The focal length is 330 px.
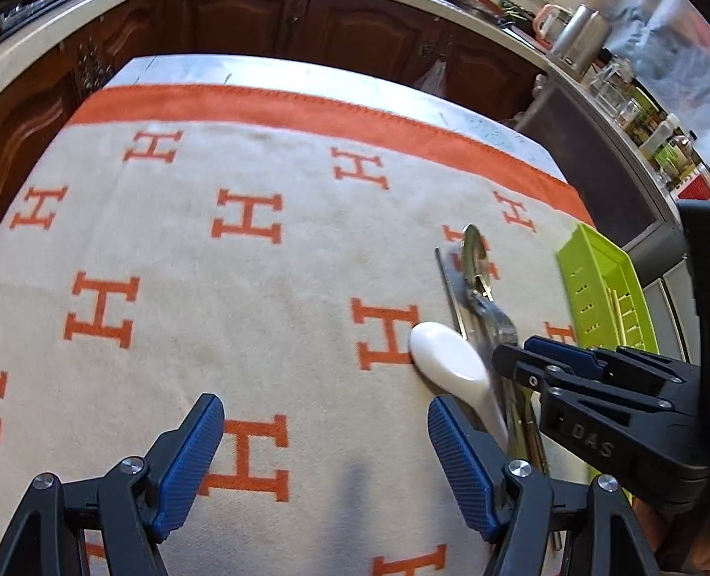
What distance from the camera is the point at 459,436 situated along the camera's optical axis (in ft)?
0.295

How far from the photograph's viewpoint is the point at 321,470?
15.0cm

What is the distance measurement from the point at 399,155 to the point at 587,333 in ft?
0.793

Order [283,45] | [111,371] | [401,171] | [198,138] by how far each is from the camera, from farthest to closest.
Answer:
[283,45], [401,171], [198,138], [111,371]

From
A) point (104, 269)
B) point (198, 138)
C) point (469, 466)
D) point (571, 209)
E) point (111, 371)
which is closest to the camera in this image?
point (469, 466)

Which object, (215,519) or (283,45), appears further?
(283,45)

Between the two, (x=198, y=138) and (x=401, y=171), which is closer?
(x=198, y=138)

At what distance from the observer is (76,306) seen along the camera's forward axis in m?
0.144

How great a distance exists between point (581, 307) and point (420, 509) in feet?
0.775

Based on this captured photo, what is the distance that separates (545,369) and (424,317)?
8.9cm

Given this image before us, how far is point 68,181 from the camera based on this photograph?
0.592 ft

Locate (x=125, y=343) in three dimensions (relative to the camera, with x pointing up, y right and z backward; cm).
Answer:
(-2.8, -12.2, -14.7)

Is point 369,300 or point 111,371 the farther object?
point 369,300

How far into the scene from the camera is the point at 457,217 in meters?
0.279

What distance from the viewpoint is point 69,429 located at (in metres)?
0.113

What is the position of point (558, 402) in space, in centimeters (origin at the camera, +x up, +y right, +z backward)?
(-4.9, 9.3, -12.4)

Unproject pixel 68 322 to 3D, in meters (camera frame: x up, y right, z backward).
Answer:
(-0.016, -0.163, -0.138)

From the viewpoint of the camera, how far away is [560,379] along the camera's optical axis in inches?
5.37

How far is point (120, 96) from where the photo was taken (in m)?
0.245

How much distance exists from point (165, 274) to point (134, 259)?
0.081ft

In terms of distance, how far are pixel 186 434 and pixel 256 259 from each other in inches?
5.17

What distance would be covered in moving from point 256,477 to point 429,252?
19.0 cm

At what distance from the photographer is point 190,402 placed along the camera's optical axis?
0.145 meters
